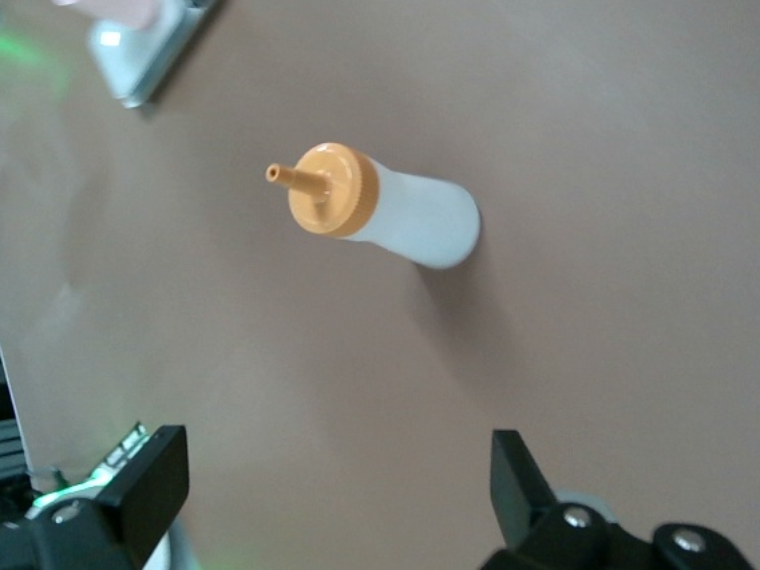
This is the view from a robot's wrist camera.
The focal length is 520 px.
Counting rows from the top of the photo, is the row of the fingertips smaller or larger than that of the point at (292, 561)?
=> smaller
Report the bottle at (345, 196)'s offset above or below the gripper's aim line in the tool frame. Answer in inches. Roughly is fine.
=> up 3 in
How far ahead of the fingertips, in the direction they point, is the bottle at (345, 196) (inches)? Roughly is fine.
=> ~5 in
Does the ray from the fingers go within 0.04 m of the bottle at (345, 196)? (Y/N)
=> N
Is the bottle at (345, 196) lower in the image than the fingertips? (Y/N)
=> N
